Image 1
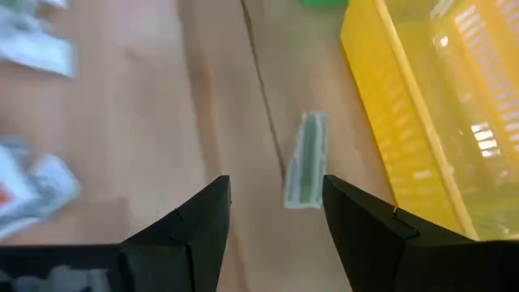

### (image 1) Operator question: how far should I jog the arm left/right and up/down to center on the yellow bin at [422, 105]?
6.1 cm right, 3.1 cm up.

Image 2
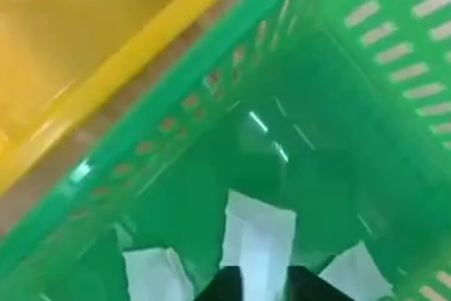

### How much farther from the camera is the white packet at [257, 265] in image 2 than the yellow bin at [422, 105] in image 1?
3.3 cm.

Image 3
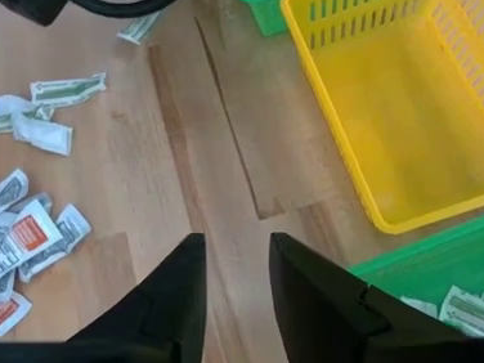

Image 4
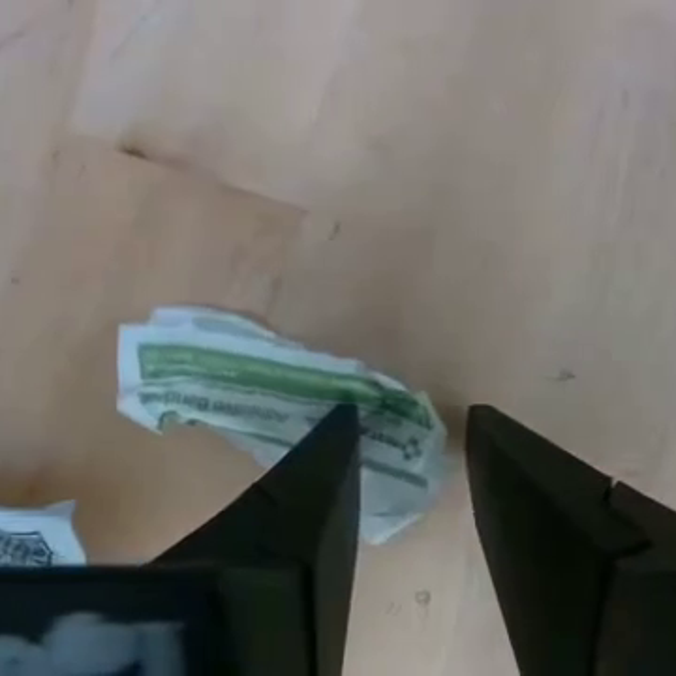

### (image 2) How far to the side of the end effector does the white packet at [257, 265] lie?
0.2 cm left.

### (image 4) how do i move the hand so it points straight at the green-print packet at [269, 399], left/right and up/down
2.8 cm left, 0.7 cm up.

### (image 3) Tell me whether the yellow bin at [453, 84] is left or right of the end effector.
Right.

